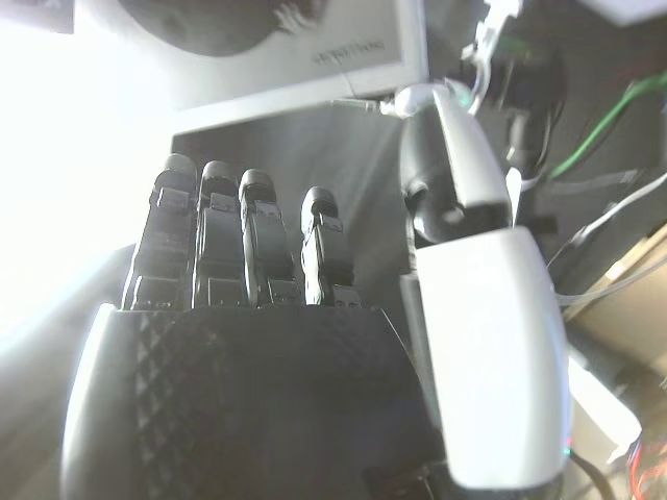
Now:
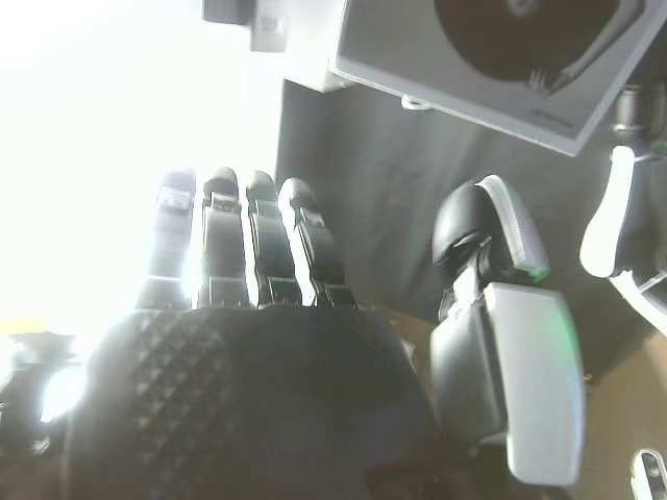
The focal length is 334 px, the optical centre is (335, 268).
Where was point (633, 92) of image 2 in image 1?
[526, 120]
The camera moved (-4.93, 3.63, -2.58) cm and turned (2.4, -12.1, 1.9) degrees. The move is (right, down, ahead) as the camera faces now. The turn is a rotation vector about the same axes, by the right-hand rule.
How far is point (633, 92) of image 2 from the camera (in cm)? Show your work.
In image 1: (526, 120)
Lens distortion: too large to triangulate
Depth by eye ≈ 36.5 cm
